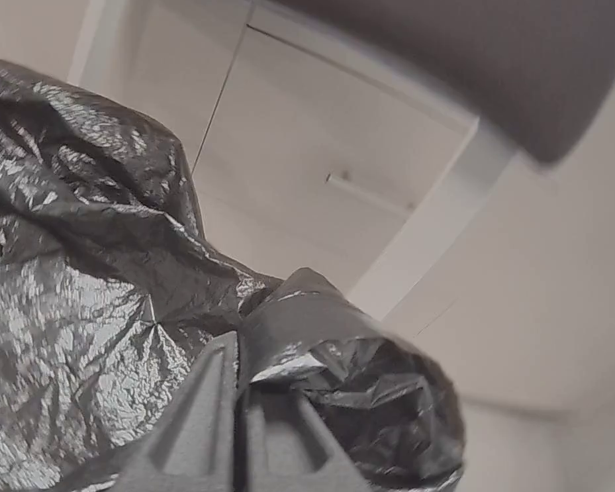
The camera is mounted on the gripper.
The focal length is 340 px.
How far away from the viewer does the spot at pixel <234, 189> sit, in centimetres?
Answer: Around 42.7 centimetres.
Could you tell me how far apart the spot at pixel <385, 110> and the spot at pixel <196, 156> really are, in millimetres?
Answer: Estimated: 230 millimetres.
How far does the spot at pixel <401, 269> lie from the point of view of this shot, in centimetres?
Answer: Looks like 20.8 centimetres.
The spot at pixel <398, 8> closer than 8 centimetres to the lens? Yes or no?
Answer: no
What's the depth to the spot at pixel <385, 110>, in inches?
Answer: About 14.0 inches.
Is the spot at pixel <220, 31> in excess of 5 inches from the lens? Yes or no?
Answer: yes
